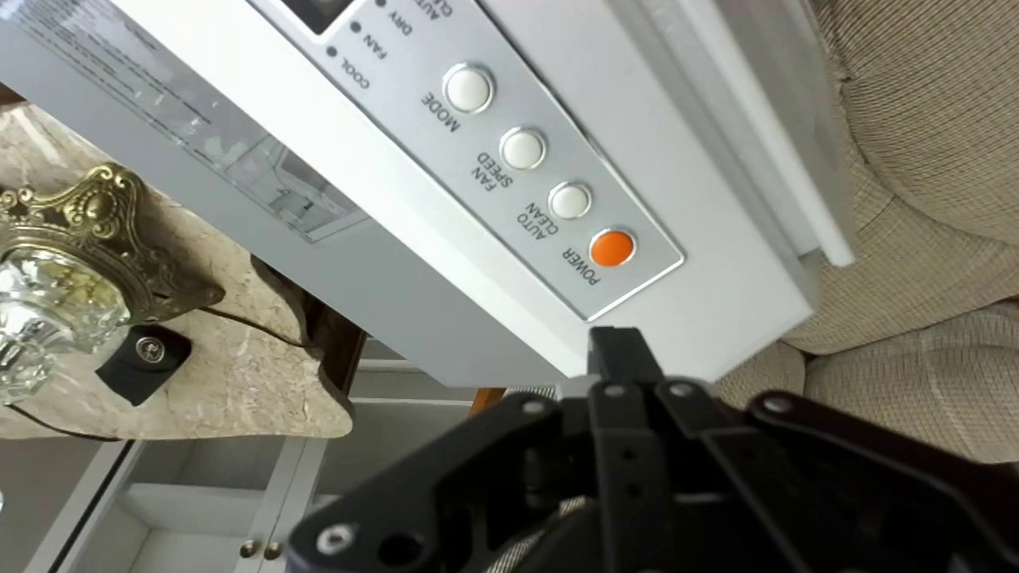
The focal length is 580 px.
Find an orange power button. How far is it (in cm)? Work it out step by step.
Location: (614, 245)
Opposite edges: (590, 248), (634, 248)
Apparent size = 634 − 590 = 44 px
True size ≈ 1.6 cm
Distance = focal length × true size ÷ apparent size = 580 × 1.6 ÷ 44 = 21.1 cm
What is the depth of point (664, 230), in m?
0.21
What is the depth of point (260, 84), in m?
0.17
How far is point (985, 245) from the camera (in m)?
0.69
